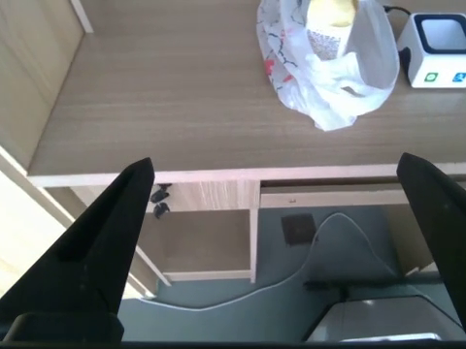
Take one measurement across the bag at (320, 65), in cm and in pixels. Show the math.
Physical span ≈ 19.7 cm
Endpoints: (265, 65), (398, 65)
Span in pixels = 398 - 265 = 133 px
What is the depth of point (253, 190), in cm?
50.5
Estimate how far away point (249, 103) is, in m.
0.495
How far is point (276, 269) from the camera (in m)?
1.060
